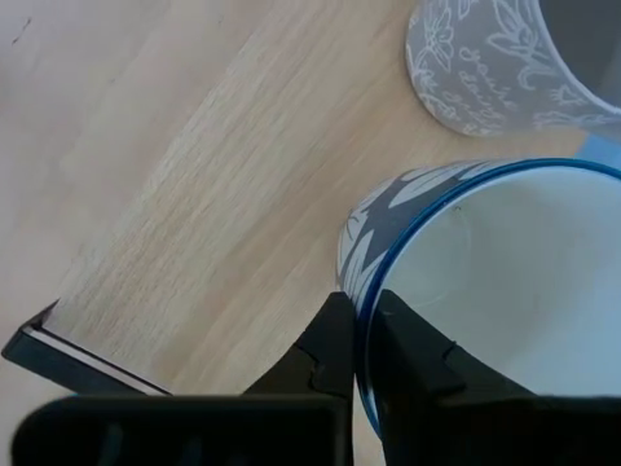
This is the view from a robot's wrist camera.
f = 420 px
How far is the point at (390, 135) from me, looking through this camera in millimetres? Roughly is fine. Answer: It's roughly 229 mm from the lens.
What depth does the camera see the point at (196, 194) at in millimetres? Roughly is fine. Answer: Estimated at 198 mm.
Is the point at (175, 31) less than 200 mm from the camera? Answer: no
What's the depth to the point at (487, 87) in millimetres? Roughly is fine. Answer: Depth: 174 mm.
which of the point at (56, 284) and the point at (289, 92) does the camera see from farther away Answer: The point at (56, 284) is more distant.
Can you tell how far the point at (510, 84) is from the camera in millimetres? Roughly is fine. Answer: It's 163 mm away.
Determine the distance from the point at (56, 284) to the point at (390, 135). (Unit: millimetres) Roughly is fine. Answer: Just about 262 mm.
